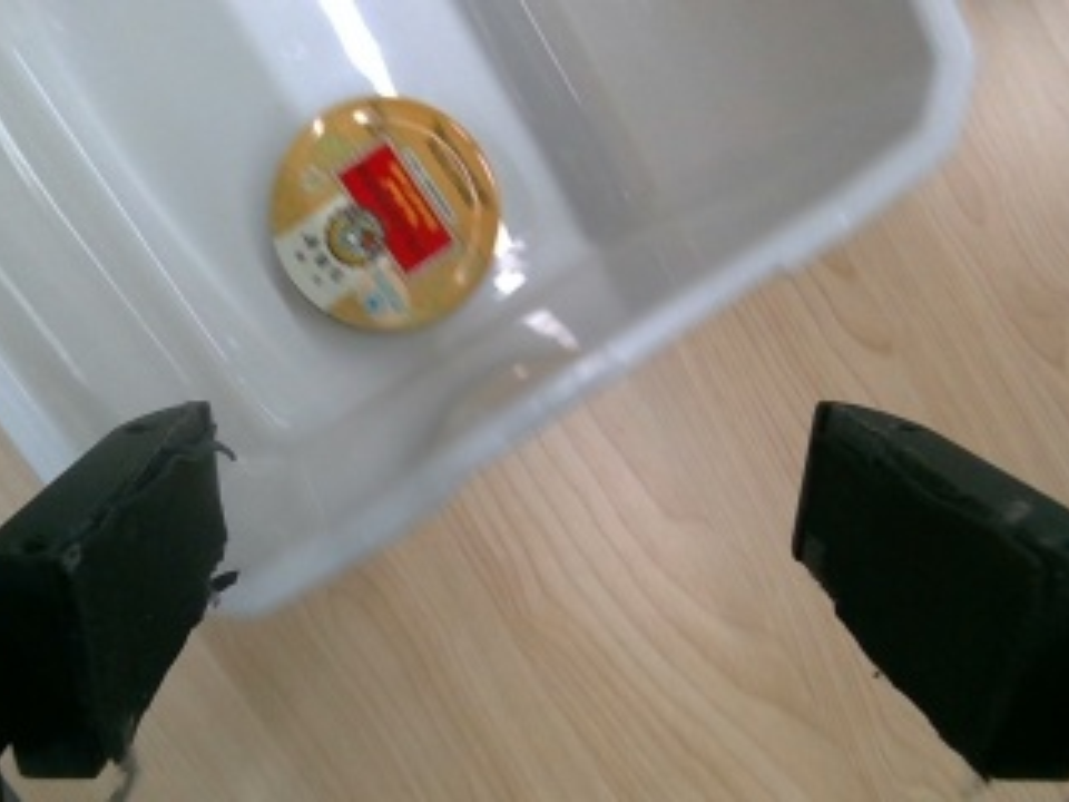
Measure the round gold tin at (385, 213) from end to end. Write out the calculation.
True size ~ 7.1 cm
Edges: (304, 132), (465, 293)
Size in pixels = sqrt((465 - 304)**2 + (293 - 132)**2) = 228 px
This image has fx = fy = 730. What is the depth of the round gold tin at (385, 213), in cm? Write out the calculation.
Distance from the camera = focal length * true size / size in pixels = 730 * 7.1 / 228 = 22.7 cm
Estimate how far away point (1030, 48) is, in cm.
27.3
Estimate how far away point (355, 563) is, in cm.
25.1
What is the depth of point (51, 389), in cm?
23.1
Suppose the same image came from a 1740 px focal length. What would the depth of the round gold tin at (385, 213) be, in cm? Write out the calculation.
Distance from the camera = focal length * true size / size in pixels = 1740 * 7.1 / 228 = 54.2 cm
